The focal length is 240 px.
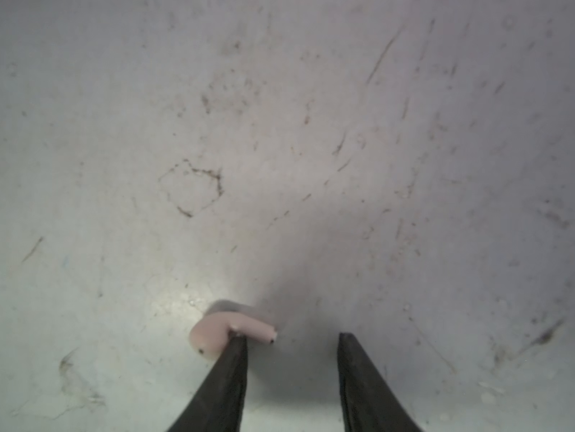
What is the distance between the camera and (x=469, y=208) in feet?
0.30

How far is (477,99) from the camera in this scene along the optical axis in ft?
0.28

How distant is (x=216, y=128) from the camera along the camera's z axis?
0.304 feet

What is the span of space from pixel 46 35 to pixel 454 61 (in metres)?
0.15

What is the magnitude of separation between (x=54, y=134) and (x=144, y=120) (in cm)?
3.8

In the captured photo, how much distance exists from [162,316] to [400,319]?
0.316 ft

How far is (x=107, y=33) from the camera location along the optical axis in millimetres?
91

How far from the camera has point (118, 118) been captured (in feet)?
0.31

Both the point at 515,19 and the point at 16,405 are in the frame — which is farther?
the point at 16,405

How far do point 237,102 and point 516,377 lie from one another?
0.486ft

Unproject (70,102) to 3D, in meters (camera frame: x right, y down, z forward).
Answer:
(-0.085, -0.042, 0.095)

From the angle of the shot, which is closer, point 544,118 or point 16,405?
point 544,118

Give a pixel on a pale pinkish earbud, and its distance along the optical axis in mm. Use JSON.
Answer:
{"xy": [217, 333], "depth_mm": 98}

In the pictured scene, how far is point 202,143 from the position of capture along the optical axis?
0.307 feet

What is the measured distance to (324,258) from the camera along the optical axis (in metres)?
0.10

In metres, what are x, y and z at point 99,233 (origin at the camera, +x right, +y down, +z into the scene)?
(-0.077, 0.007, 0.099)

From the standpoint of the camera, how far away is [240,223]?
9.6cm
